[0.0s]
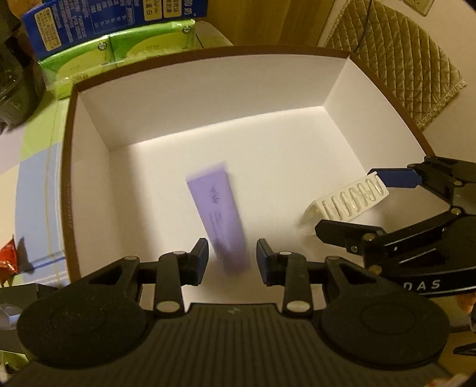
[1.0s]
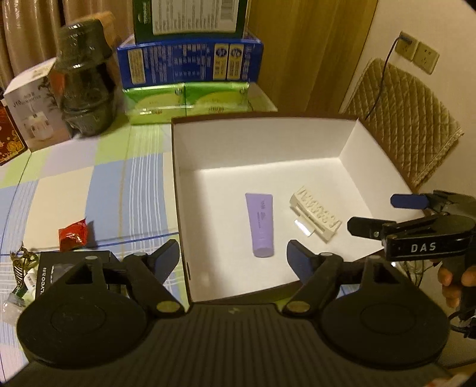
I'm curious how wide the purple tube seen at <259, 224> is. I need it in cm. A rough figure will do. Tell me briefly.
I'd estimate 3 centimetres.

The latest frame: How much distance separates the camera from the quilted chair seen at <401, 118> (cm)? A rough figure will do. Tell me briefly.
Somewhere near 54 centimetres.

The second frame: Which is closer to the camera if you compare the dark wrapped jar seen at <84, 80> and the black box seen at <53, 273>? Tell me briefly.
Going with the black box.

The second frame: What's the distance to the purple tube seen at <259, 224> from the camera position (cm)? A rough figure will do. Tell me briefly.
It's about 31 centimetres away.

